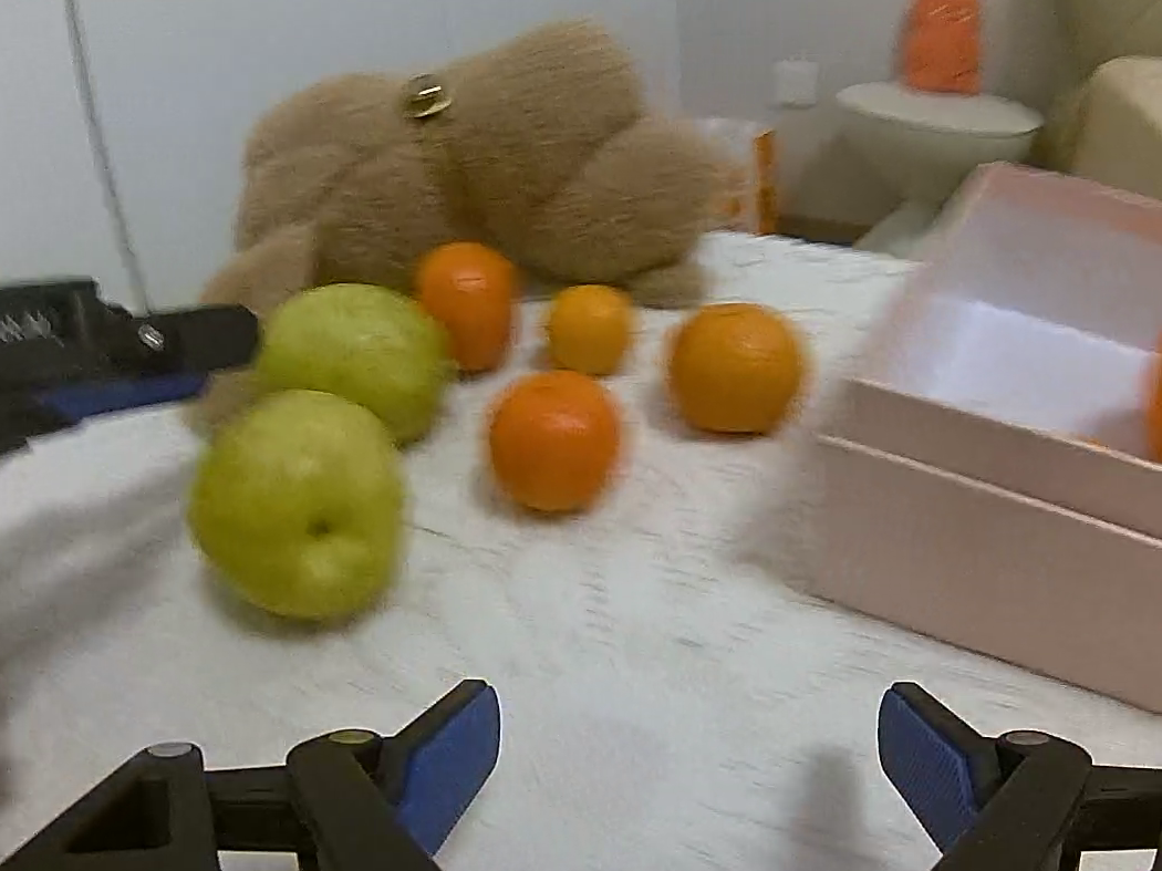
Prompt: When the green fruit @ x=297, y=500 and the small orange @ x=554, y=426 are slid together sideways, which edge of the small orange @ x=554, y=426 makes contact, right or left?
Response: Left

Prompt: Turn the photo upside down with a half-turn. Is the small orange @ x=554, y=426 then to the right or left of the green fruit @ x=297, y=500?
Response: Left

